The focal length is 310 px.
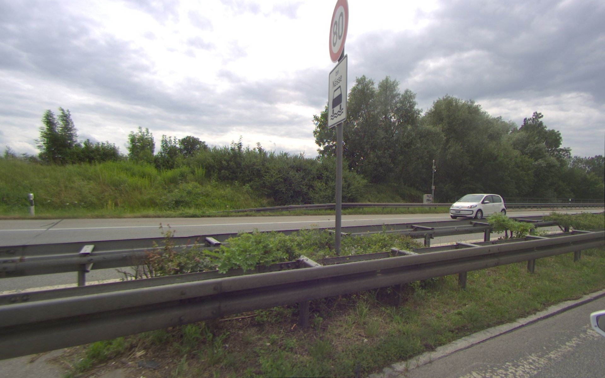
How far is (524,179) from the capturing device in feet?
132

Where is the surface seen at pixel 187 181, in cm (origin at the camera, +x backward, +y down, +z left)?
(-2079, -62, 790)

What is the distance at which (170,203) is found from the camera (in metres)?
18.5

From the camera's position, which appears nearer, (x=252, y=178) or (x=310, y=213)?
(x=310, y=213)

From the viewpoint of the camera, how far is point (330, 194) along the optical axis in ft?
80.8

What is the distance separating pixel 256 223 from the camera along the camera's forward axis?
12292 mm

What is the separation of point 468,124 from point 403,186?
13.1 m

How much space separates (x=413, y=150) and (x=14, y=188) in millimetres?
31519

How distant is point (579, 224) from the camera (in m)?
8.07

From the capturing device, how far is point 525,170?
43.3m

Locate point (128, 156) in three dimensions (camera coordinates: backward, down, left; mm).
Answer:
(-21877, -2369, 12450)

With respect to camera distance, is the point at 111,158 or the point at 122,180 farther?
the point at 111,158

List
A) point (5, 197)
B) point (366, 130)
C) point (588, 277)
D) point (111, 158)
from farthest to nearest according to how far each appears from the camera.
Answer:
point (366, 130) > point (111, 158) > point (5, 197) > point (588, 277)

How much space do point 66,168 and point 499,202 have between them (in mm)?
25569

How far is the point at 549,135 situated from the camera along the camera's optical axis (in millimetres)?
64799

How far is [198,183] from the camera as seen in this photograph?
845 inches

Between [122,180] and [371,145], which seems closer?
[122,180]

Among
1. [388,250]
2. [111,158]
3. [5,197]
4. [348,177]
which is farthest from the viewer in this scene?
[348,177]

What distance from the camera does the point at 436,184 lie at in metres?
37.9

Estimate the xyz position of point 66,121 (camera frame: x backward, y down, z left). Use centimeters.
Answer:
(-2131, -459, 1638)

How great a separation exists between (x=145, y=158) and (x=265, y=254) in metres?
22.7

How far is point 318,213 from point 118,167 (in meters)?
13.0

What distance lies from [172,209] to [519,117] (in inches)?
3008
